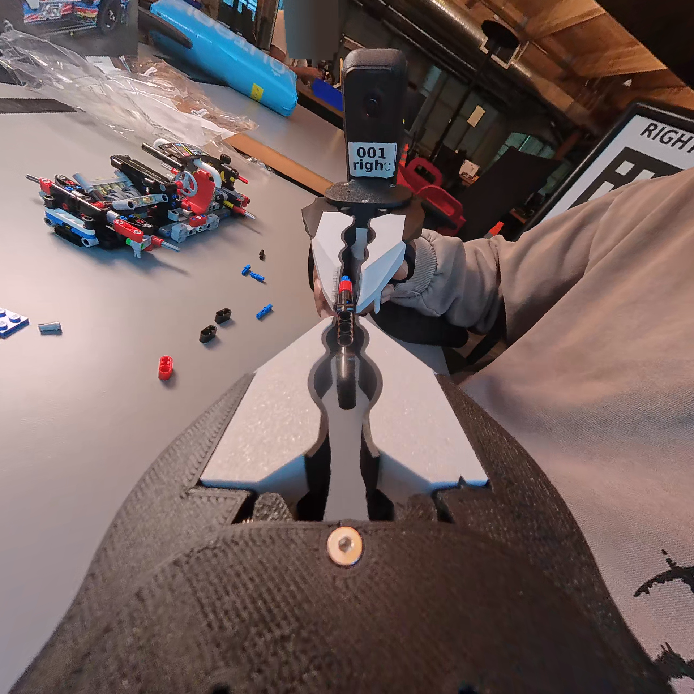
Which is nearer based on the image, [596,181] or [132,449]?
[132,449]

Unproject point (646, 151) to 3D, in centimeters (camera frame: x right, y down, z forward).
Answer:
(54.1, -35.2, 52.5)

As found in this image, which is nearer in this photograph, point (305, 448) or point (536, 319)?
point (305, 448)

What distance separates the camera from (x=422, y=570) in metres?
0.047

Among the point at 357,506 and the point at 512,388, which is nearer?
the point at 357,506

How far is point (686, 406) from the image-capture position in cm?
18.1

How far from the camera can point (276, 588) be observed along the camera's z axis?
45 millimetres

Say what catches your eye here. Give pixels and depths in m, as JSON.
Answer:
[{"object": "grey table", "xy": [112, 432], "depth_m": 0.162}]

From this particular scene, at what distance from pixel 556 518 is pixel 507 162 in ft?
5.007

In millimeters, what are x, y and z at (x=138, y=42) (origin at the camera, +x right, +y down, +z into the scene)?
(-528, -773, 740)

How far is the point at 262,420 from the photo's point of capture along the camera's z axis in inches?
3.10

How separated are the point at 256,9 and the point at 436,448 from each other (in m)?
4.411

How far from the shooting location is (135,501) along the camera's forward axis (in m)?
0.060

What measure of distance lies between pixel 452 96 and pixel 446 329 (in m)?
6.386

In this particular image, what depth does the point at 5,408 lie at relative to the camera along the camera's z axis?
0.486 ft

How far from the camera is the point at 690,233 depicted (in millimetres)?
224

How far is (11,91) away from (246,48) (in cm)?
70.9

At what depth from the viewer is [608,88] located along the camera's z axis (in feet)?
14.457
